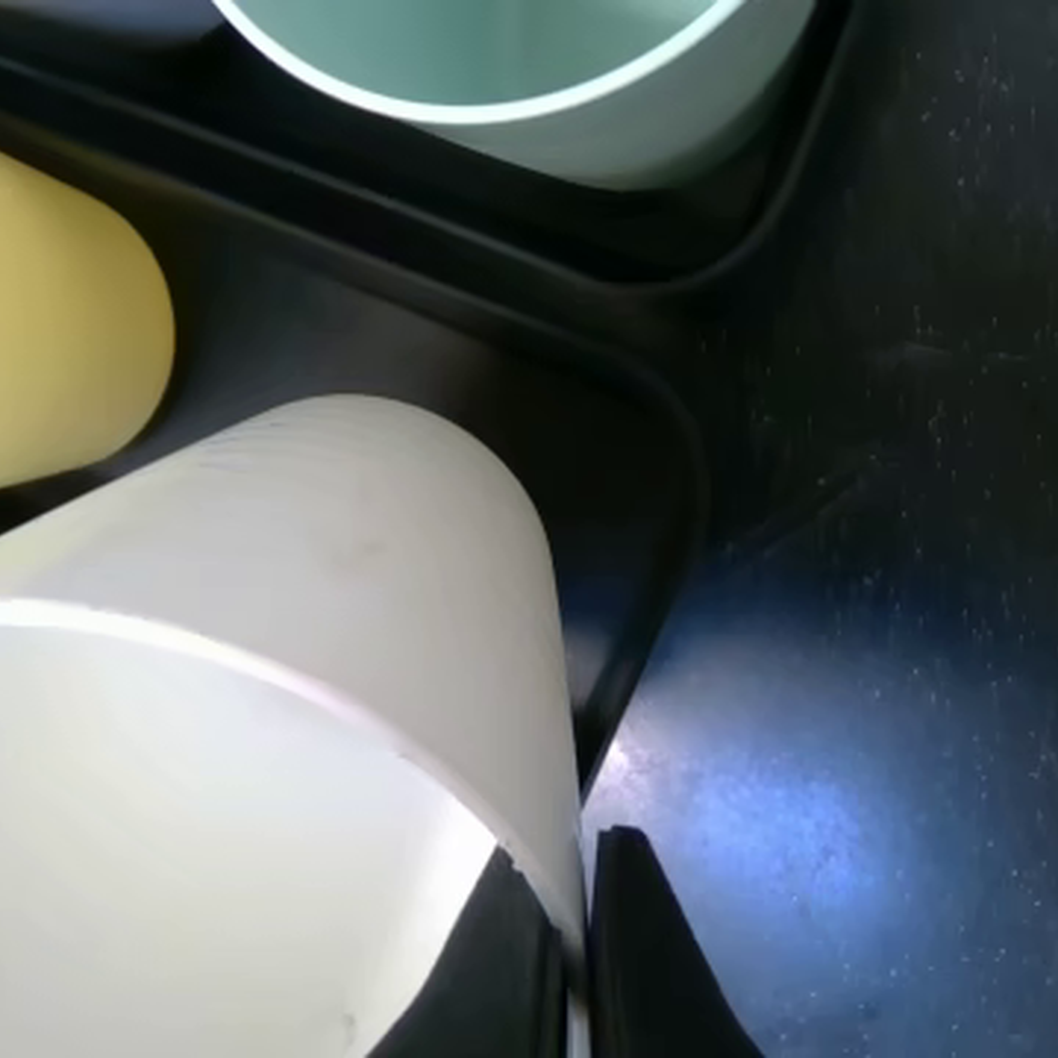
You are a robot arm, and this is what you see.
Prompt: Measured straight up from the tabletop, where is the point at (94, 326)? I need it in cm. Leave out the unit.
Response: 2.6

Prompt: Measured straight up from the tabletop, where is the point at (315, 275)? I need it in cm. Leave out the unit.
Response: 0.0

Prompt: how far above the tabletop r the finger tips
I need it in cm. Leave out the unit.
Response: 7.7

